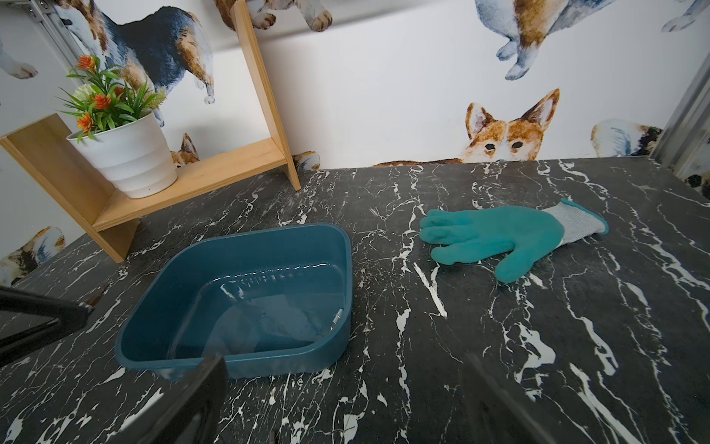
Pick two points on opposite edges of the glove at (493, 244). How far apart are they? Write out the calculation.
Physical size ≈ 19.2 cm
Edge pixels: (432, 249), (584, 237)
Size in pixels = √((584 − 432)² + (249 − 237)²) = 152 px
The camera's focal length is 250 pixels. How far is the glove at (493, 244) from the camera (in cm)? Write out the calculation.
Distance from the camera = focal length × physical size / size in pixels = 250 × 19.2 / 152 = 31.6 cm
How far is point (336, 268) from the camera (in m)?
0.349
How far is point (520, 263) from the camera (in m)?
0.290
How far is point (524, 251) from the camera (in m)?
0.296
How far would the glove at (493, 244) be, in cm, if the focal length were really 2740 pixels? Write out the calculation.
Distance from the camera = focal length × physical size / size in pixels = 2740 × 19.2 / 152 = 346.1 cm
